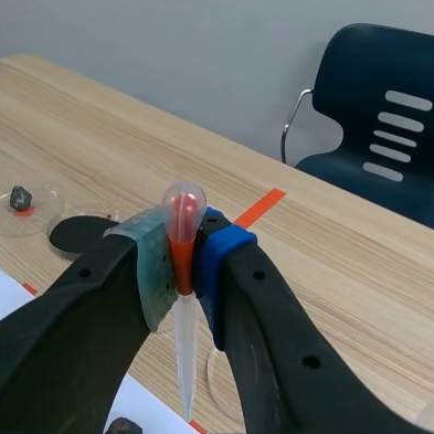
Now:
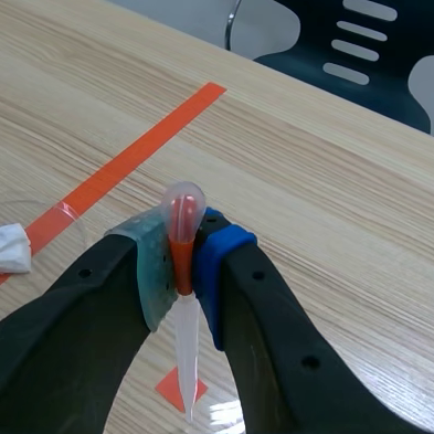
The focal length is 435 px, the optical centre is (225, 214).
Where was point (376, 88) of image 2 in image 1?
[408, 185]
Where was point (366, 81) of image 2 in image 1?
[400, 178]
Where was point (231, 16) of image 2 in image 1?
[286, 125]
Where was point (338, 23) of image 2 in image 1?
[375, 132]
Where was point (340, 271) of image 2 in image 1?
[359, 316]
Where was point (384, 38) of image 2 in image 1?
[414, 144]
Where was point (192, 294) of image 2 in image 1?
on the gripper
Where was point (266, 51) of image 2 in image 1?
[315, 151]
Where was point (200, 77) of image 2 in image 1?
[267, 184]
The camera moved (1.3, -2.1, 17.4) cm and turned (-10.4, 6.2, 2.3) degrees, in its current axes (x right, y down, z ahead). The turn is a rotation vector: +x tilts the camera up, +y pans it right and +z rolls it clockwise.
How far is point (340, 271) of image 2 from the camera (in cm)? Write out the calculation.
Match in image 1: (359, 316)
Lens distortion: small
With the camera's turn undone = (359, 316) rotated by (10.4, -6.2, -2.3) degrees = (309, 229)
Disparity in y = 229 − 271 = -42 px
Pixels from centre = 229 − 214 = 15 px
Depth = (focal length × move down − pixels from centre × move ahead) ÷ disparity = (435 × (-2.1) − 15 × 17.4) ÷ (-42) = (-913.5 − 261) ÷ (-42) = -1174.5 ÷ (-42) = 28.0 cm
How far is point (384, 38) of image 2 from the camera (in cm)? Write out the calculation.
Match in image 1: (414, 144)
Lens distortion: small
With the camera's turn undone = (414, 144) rotated by (10.4, -6.2, -2.3) degrees = (363, 57)
Disparity in x = 363 − 384 = -21 px
Pixels from centre = 363 − 225 = 138 px
Depth = (focal length × move right − pixels from centre × move ahead) ÷ disparity = (435 × 1.3 − 138 × 17.4) ÷ (-21) = (565.5 − 2401.2) ÷ (-21) = -1835.7 ÷ (-21) = 87.4 cm
